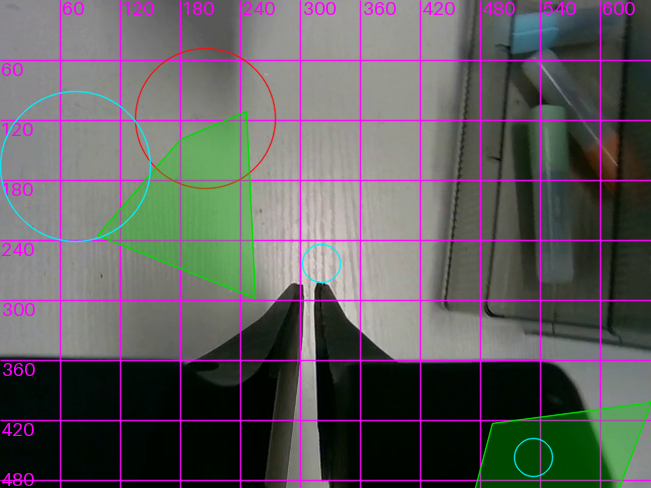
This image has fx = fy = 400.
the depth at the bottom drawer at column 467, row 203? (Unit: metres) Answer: 0.249
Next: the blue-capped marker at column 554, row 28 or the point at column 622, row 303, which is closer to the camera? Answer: point at column 622, row 303
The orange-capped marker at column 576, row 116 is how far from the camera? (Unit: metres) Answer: 0.263
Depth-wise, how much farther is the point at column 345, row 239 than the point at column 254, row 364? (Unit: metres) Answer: 0.174
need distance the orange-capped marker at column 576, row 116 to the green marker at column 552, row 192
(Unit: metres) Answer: 0.056
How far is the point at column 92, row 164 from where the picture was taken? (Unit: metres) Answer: 0.232
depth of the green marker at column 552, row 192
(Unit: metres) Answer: 0.256
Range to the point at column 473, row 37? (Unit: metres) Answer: 0.284
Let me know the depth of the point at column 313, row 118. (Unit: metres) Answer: 0.259
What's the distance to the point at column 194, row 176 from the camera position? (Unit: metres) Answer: 0.241
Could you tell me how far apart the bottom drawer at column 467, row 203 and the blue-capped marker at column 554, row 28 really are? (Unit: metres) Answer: 0.142
